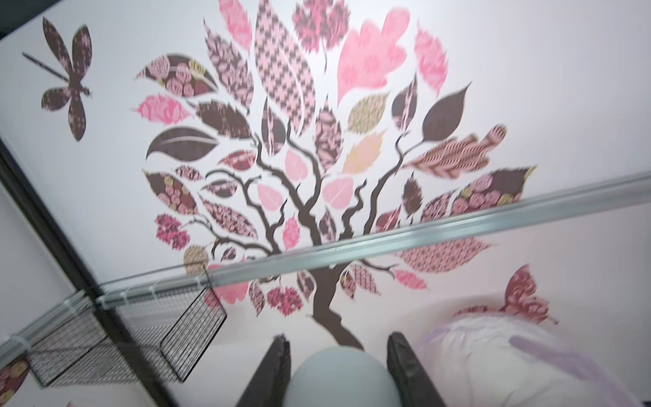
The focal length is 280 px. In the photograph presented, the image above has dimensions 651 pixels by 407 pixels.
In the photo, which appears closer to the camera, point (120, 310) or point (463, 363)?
point (463, 363)

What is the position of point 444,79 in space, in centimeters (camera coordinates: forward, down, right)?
(39.7, -17.2, 17.7)

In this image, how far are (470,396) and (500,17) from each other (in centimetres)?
54.6

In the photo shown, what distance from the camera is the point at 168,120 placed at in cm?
52.6

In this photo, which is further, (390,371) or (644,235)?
(644,235)

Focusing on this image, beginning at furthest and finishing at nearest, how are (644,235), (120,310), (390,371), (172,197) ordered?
(120,310) > (172,197) > (644,235) > (390,371)

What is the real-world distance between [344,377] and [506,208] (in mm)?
455

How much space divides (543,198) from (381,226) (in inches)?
10.29

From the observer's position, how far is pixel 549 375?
39.7cm

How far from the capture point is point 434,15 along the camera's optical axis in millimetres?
368

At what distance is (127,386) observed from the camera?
80.0 cm

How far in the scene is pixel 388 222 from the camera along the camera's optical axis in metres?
0.517

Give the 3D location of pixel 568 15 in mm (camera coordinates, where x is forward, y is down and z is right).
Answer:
(336, -228, 315)

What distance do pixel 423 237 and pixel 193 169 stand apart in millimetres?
450

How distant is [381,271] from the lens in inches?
22.46

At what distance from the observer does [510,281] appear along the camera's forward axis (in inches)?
20.36

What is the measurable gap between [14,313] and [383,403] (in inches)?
34.27

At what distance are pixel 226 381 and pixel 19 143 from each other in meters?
0.719

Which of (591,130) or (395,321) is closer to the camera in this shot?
(591,130)

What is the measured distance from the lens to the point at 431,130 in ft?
1.414

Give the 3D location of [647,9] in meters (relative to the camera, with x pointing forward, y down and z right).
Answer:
(0.317, -0.225, 0.400)

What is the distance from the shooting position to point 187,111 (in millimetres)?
510

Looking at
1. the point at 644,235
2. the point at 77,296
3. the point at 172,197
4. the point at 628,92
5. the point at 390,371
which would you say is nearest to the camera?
the point at 390,371
